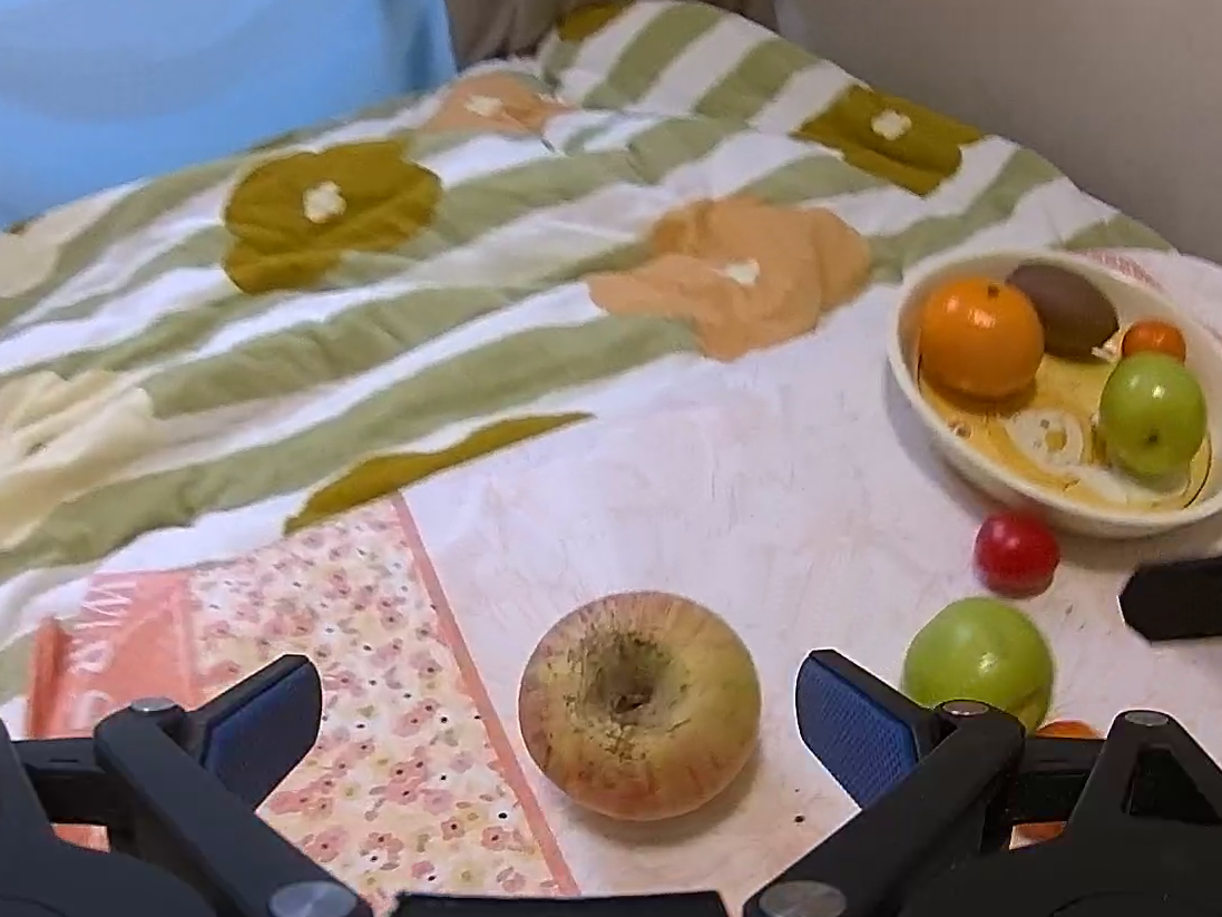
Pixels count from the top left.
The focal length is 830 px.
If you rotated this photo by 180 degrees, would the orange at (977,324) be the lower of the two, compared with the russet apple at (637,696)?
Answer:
yes
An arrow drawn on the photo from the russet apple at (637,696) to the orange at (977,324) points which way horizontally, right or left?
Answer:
right
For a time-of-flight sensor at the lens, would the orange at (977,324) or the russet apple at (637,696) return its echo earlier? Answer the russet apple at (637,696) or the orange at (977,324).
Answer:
the russet apple
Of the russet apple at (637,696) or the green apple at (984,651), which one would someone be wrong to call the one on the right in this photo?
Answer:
the russet apple
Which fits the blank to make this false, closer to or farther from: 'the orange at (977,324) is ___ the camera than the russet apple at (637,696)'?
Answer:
closer to
